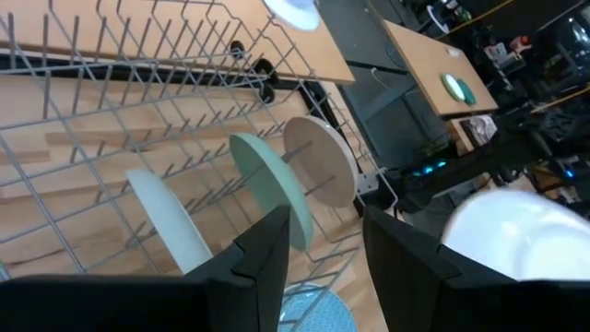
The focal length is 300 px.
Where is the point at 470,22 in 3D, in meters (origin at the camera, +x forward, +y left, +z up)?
(3.463, -2.024, 1.715)

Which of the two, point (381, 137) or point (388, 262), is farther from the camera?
point (381, 137)

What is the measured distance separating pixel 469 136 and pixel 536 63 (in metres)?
2.466

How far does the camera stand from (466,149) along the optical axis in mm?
1874

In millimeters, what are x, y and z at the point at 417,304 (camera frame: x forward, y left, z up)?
(68, -27, -31)

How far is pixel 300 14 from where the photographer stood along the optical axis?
104.7 centimetres

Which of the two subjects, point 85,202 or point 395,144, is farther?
point 395,144

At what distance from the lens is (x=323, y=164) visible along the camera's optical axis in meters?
0.543

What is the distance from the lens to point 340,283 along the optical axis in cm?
61.4

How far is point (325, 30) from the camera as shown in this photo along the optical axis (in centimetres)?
115.2

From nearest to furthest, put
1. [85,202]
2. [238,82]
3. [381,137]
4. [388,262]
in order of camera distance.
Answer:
[388,262] < [85,202] < [238,82] < [381,137]

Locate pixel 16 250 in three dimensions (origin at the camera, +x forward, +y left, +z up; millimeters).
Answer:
(338, 322, -93)

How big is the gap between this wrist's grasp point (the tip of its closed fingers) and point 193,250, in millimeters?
199

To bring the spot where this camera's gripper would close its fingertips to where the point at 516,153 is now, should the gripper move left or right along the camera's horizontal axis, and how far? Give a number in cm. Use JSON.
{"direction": "right", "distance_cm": 37.4}

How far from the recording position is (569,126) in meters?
0.448

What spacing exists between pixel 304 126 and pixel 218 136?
17.9cm

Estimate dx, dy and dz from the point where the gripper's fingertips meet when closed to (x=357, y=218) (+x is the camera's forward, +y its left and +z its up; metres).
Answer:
(0.632, -0.137, -0.103)

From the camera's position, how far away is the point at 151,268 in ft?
1.362

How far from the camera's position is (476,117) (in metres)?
2.061

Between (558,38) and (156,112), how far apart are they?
443.3 cm

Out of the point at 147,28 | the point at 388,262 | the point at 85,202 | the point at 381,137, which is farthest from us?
the point at 381,137

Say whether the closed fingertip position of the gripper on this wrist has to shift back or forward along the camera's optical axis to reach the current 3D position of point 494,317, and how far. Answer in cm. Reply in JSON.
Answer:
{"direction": "back", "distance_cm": 6.5}

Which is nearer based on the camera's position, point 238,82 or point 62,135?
point 62,135

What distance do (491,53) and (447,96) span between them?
6.950ft

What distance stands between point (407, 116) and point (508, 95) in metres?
1.271

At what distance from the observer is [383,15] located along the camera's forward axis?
423.5cm
